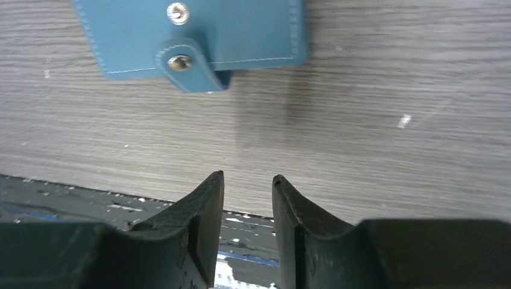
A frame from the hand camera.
Taken left-right from the claw, the metal snap located at (179, 62) is located 2.9 cm to the left.
Ignoring sideways offset, the metal snap located at (179, 62) is ahead of the fingertips along the gripper's pointing direction by 2.1 cm.
